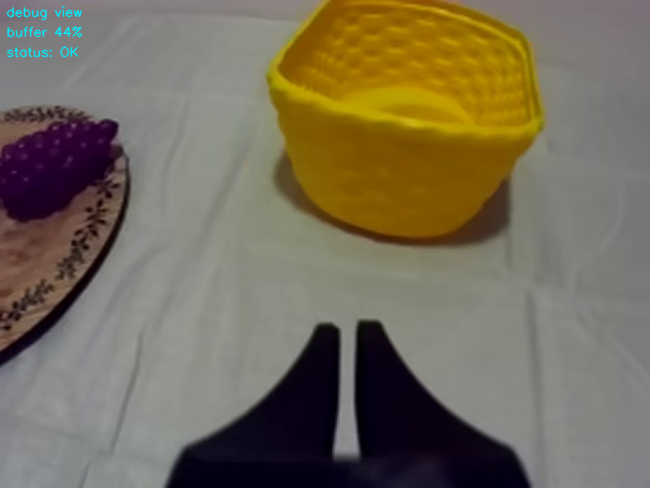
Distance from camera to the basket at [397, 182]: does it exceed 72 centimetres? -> No.
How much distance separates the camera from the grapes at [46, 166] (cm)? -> Approx. 33.8 centimetres.
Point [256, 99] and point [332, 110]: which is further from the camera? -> Point [256, 99].
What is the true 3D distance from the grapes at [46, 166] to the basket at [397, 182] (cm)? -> Approx. 26.0 centimetres.
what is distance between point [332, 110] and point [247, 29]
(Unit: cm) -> Approx. 36.8 centimetres.
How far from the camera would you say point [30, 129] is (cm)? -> Approx. 42.3 centimetres.
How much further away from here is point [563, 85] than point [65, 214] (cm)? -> Approx. 19.0 centimetres.
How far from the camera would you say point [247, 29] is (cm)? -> Approx. 57.8 centimetres.
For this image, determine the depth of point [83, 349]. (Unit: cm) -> Approx. 28.6 centimetres.
